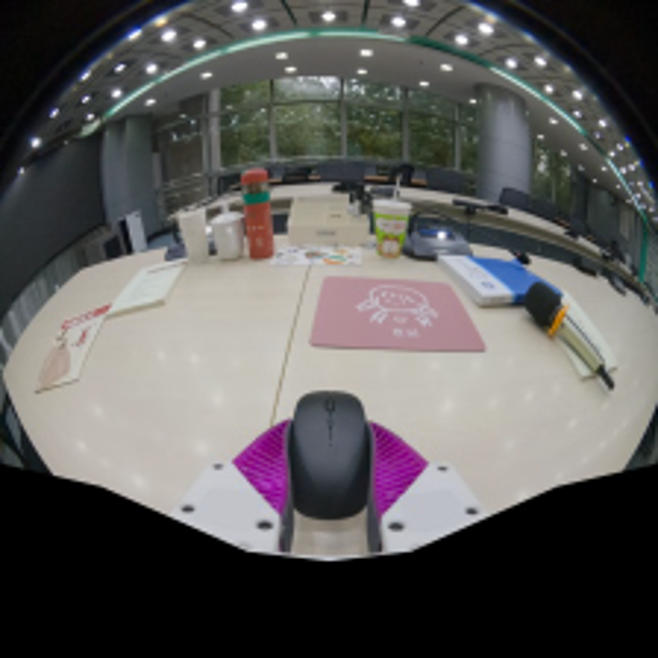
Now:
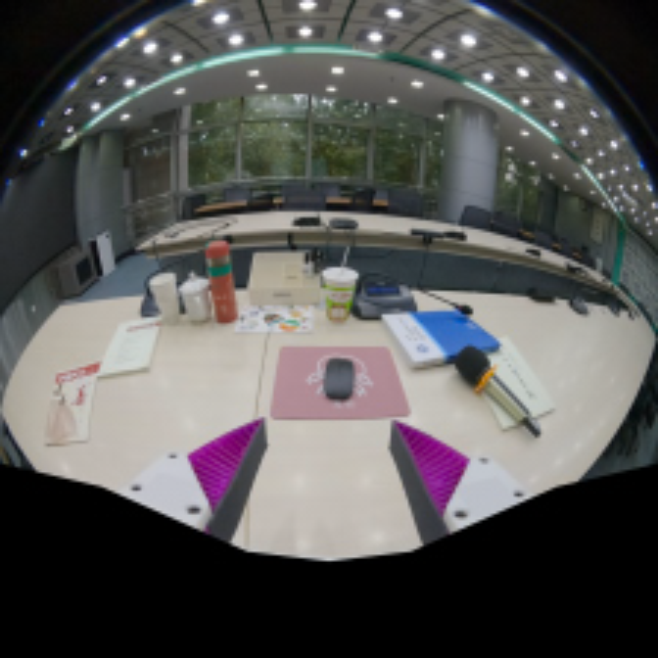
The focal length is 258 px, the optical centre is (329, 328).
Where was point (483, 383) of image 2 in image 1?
[556, 324]
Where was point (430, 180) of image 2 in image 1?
[465, 167]
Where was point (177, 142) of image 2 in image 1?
[208, 126]
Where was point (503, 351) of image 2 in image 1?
[566, 301]
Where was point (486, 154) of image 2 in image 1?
[519, 138]
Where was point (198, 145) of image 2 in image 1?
[229, 130]
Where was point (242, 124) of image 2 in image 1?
[274, 109]
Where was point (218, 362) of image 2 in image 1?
[248, 292]
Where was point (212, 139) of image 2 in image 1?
[244, 124]
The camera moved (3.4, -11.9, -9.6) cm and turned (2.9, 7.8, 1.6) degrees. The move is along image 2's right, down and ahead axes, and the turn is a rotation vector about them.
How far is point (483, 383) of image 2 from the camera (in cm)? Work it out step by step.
Same point in image 1: (556, 324)
Lens distortion: too large to triangulate
Depth ≈ 46.0 cm
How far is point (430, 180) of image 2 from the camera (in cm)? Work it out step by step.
Same point in image 1: (465, 167)
Lens distortion: too large to triangulate
Depth ≈ 459.9 cm
